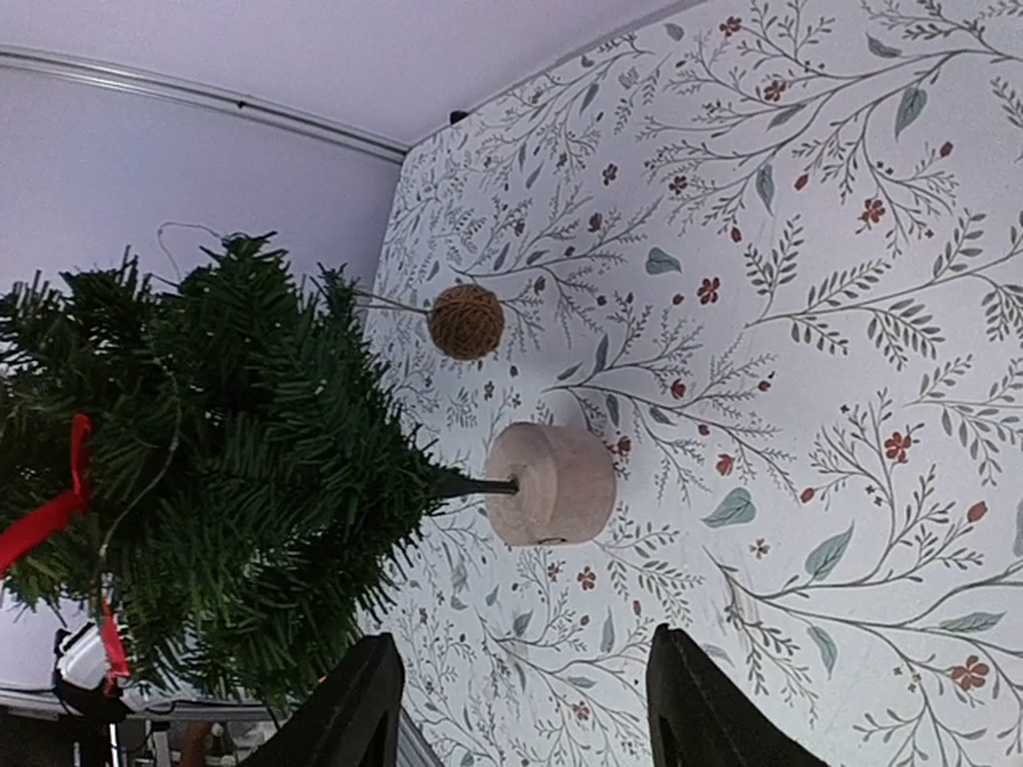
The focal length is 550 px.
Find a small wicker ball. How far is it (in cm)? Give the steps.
Position in the image: (467, 315)
Opposite edges: (429, 322), (504, 322)
Span in the image = 504 − 429 = 75 px
Physical span ≈ 5.2 cm
Distance from the camera = focal length × physical span ÷ span in the image = 550 × 5.2 ÷ 75 = 38.1 cm
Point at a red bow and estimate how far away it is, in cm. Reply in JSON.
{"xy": [51, 518], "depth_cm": 12.9}
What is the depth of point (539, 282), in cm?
44.5
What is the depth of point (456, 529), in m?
0.49
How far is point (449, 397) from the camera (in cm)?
54.1
